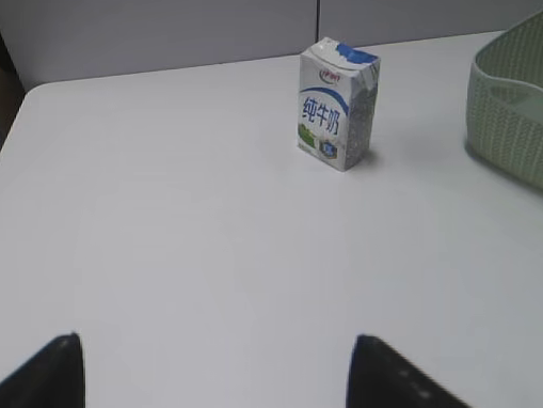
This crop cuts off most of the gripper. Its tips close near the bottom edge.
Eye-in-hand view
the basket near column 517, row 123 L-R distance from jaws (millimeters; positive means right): 257
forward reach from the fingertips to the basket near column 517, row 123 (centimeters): 35
